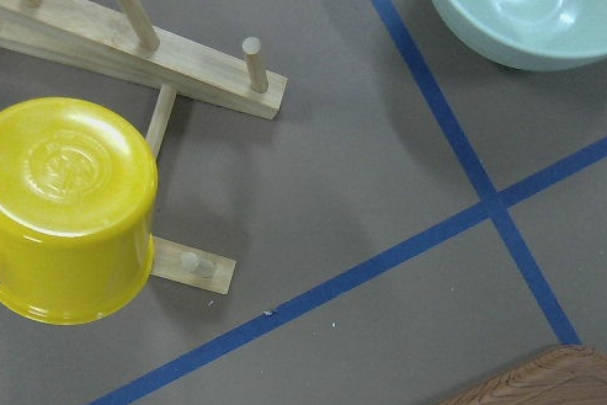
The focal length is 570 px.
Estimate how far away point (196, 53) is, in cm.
28.8
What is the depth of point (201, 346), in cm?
30.5
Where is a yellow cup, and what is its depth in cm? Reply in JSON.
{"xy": [63, 175], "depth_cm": 20.6}
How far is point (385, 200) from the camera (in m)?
0.312
